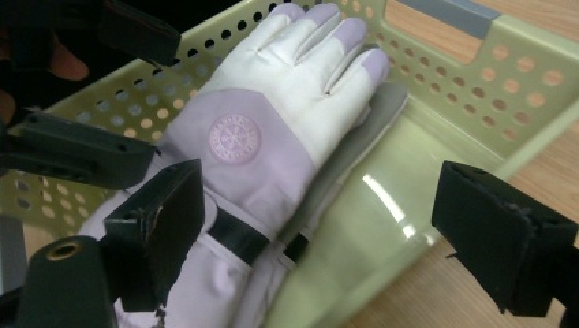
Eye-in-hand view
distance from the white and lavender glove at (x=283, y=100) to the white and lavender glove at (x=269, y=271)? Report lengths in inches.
4.0 inches.
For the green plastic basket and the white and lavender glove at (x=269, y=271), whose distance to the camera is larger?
The green plastic basket.
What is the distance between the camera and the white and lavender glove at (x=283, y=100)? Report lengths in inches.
7.1 inches.
